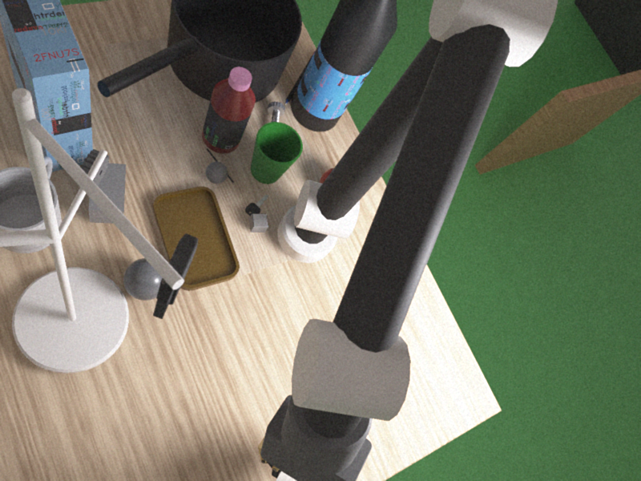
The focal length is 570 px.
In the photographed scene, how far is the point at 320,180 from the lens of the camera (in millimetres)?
897

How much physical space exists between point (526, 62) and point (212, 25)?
2074mm

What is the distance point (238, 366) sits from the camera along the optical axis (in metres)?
0.780

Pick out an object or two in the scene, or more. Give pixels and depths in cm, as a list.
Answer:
- plug [181, 266]: 30.0 cm
- tray [203, 224]: 83.5 cm
- bolt [276, 111]: 93.3 cm
- ball [142, 280]: 72.6 cm

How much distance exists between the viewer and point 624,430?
2.058 m

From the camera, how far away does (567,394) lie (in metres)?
2.034

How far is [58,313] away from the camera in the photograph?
0.716 metres

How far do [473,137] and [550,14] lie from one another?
108 millimetres

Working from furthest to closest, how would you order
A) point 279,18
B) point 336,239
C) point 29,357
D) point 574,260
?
point 574,260
point 279,18
point 336,239
point 29,357

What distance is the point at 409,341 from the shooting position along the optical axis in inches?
34.64

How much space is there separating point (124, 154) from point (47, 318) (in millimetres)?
265

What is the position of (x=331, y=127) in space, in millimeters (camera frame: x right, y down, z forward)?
(19, -194, 975)

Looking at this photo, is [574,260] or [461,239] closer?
[461,239]

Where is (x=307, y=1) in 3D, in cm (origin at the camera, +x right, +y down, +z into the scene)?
(-5.4, -98.1, 232.4)

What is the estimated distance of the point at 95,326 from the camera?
2.378 feet

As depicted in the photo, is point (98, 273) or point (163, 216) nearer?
point (98, 273)

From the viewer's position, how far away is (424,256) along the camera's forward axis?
429 millimetres

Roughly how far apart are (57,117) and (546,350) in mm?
1880
